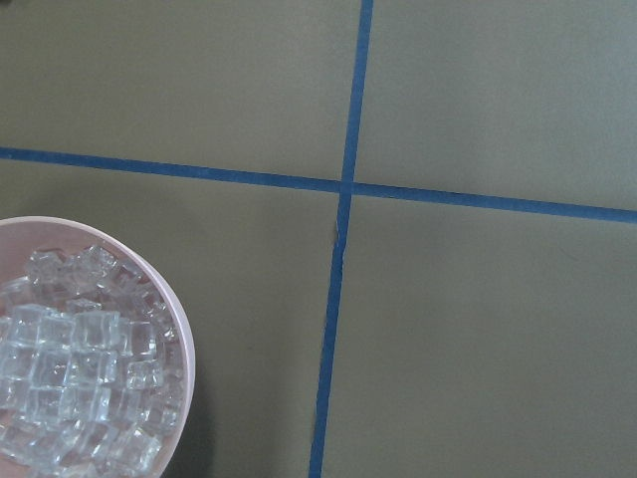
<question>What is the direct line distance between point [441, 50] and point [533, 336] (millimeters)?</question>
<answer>248</answer>
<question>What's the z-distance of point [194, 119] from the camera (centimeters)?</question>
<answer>39.3</answer>
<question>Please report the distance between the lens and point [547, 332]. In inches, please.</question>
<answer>14.5</answer>
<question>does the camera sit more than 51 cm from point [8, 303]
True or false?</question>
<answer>false</answer>
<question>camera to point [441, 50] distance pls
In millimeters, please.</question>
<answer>390</answer>
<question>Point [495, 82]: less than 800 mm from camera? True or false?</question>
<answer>true</answer>
